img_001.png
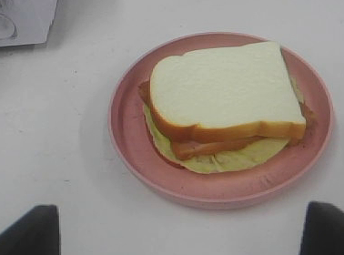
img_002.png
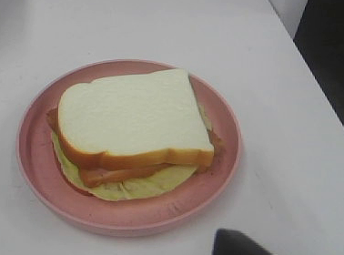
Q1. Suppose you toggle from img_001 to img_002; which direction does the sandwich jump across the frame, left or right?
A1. left

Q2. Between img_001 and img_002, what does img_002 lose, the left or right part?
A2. left

